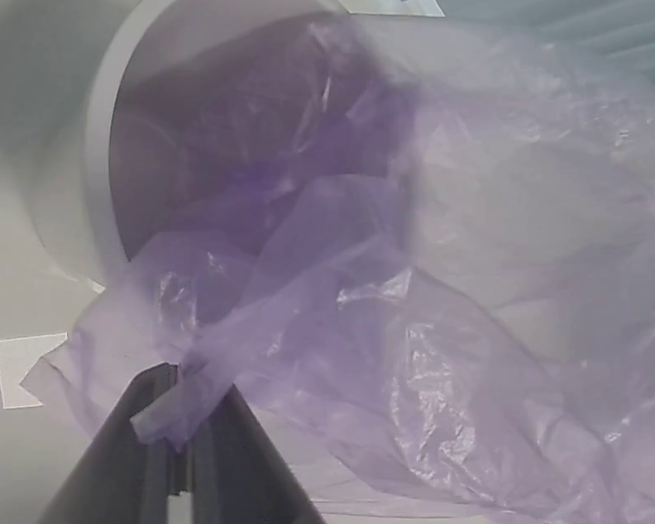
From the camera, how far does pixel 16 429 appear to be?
0.997ft

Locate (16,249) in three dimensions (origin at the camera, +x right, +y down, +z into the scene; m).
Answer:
(-0.253, 0.002, 0.295)

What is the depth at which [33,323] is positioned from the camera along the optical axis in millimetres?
311

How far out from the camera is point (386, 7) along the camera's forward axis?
684 millimetres

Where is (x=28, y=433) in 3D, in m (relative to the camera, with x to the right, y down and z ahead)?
(-0.241, 0.167, 0.312)

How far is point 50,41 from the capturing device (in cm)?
29.6

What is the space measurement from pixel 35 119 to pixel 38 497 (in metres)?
0.35

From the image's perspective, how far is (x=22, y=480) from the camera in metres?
0.31

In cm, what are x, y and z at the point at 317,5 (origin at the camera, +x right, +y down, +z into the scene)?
(0.2, -14.0, 21.4)

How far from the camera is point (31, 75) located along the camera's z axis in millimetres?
288

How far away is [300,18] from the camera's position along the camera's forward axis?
0.22m

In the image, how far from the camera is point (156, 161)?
14.75 inches

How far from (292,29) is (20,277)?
29.3 cm

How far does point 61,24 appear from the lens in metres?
0.30
